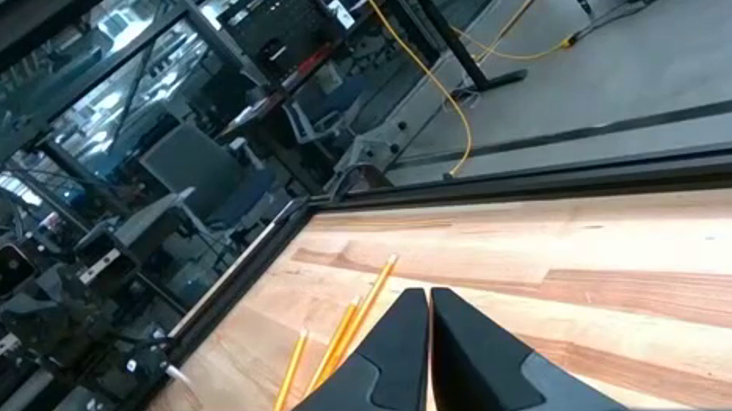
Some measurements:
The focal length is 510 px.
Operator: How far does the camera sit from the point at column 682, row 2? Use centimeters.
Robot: 236.1 centimeters
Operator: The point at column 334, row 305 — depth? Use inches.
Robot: 20.9 inches
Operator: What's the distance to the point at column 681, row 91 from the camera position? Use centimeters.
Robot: 183.9 centimeters
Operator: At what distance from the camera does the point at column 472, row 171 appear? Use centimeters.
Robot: 250.0 centimeters
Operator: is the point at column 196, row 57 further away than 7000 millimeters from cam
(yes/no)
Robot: no
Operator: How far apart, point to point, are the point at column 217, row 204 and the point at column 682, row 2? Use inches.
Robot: 106.7 inches
